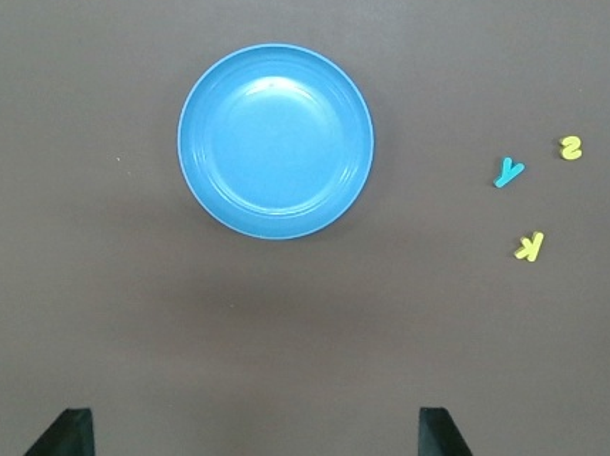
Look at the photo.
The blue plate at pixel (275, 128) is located 43.0 centimeters from the end effector's fingertips.
